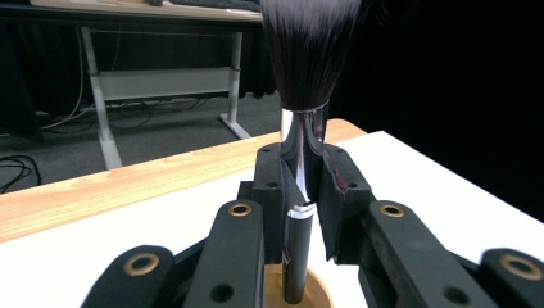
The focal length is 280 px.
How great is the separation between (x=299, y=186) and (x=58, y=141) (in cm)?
183.2

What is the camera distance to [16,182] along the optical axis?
1222 mm

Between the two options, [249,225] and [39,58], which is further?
[39,58]

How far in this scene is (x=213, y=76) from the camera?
5.526ft

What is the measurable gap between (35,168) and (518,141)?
192.7 cm

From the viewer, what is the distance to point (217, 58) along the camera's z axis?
1677mm

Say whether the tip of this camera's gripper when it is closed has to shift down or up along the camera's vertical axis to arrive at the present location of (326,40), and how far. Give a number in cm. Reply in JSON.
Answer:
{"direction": "up", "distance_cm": 3.7}

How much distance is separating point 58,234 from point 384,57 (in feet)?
4.375

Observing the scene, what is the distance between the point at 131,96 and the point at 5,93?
0.492 m

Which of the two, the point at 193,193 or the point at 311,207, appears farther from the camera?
the point at 193,193

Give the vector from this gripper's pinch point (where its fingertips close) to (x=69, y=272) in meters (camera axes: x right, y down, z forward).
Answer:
(-0.181, 0.092, 0.120)

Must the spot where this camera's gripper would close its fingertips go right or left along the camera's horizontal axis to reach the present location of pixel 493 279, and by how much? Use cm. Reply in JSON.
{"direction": "right", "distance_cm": 3.4}

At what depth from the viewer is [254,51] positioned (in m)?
2.091

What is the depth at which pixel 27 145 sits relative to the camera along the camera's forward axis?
1434 mm

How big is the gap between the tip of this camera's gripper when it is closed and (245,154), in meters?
0.339

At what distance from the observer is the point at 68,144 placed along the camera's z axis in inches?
58.90

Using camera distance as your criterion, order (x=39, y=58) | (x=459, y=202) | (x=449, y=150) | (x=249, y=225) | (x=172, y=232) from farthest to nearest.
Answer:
(x=39, y=58), (x=449, y=150), (x=459, y=202), (x=172, y=232), (x=249, y=225)

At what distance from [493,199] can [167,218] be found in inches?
17.95

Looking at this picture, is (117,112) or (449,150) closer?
(449,150)

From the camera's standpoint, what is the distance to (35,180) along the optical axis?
4.100ft

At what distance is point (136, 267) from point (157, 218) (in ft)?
0.847

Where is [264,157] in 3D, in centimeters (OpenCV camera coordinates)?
(-0.3, 0.1, 9.7)

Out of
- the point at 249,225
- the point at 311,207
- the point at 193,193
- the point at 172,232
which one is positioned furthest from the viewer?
the point at 193,193

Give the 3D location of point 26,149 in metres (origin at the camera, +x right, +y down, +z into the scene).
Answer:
(-1.254, -0.027, 1.408)

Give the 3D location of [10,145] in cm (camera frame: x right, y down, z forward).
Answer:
(-133.4, -4.6, 141.1)

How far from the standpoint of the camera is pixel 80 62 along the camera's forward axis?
148.6cm

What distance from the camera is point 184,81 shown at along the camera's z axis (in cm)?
160.7
